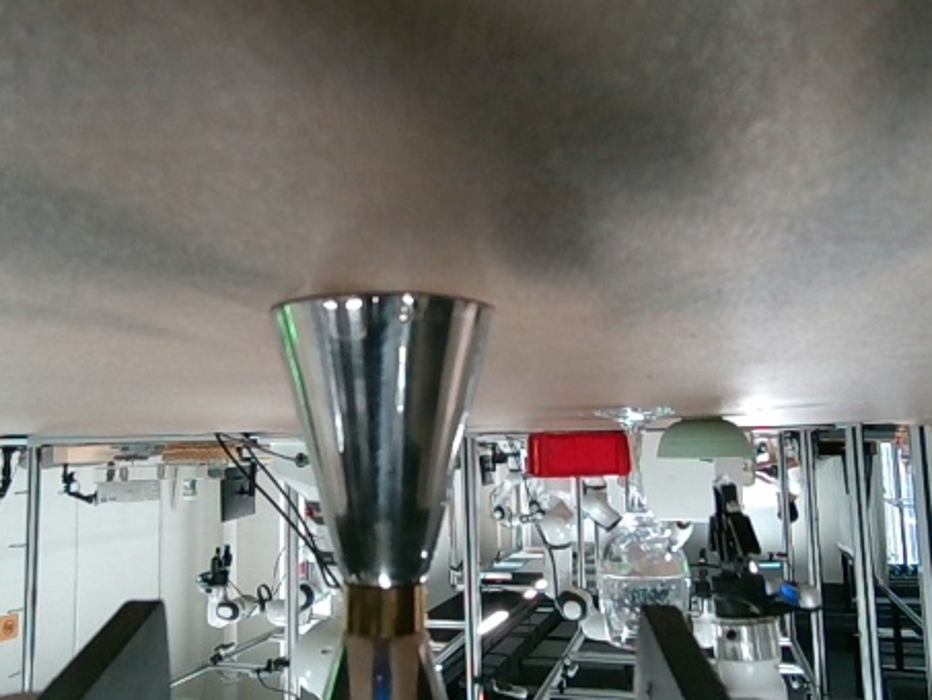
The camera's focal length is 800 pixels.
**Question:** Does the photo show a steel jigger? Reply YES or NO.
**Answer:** YES

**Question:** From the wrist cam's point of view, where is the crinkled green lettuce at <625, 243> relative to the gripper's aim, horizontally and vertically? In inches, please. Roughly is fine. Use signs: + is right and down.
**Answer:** Not in view

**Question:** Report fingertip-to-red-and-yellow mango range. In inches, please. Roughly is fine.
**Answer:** Not found

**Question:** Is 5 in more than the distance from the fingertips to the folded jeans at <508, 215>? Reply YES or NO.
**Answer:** No folded jeans visible

